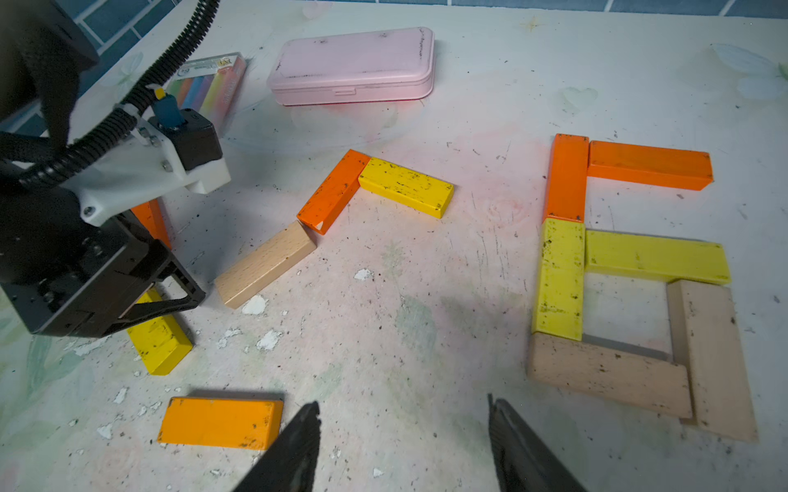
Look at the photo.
Relative to the jaws, the side-to-side position of the yellow block @ [390, 180] is 1.0 centimeters left.
Relative to the jaws, the side-to-side position of the orange block @ [671, 168] is 22.7 centimeters right.
Relative to the jaws, the side-to-side position of the yellow bar @ [559, 296] is 11.6 centimeters right.
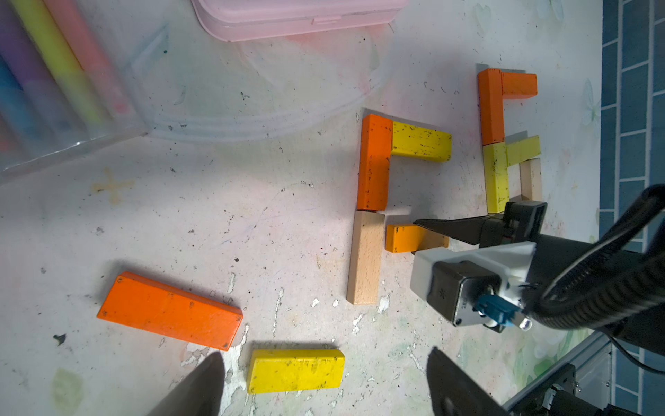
Relative to the jaws, the side-to-side position of the orange bar @ [146, 305] is 12.5 centimeters left.
Relative to the jaws, the side-to-side position of the yellow bar @ [495, 161] is 23.0 centimeters right.
Relative to the jaws, the side-to-side position of the yellow block @ [282, 370] is 3.8 centimeters left.
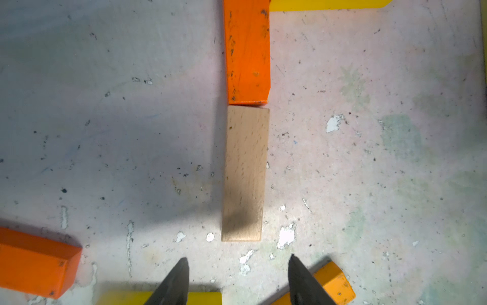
Relative to the jaws, the side-to-side position of the orange block @ [246, 15] is 0.5 centimeters right.
Relative to the jaws, the side-to-side position of the yellow block @ [330, 277] is 7.6 centimeters right.
